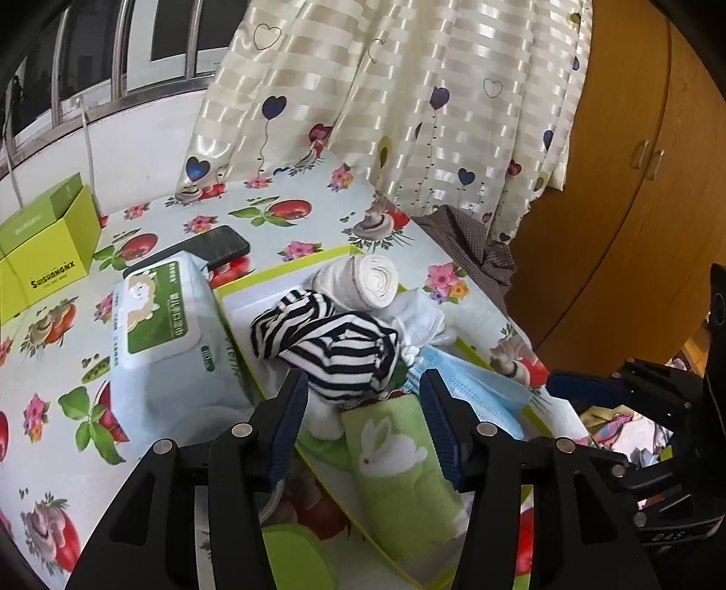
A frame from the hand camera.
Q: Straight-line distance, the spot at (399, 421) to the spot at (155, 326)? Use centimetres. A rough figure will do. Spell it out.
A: Seventeen centimetres
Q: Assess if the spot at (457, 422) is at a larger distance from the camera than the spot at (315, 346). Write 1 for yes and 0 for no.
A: 0
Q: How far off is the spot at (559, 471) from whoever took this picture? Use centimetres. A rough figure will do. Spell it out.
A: Five centimetres
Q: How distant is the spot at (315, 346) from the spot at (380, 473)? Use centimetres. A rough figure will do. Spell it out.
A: Eight centimetres
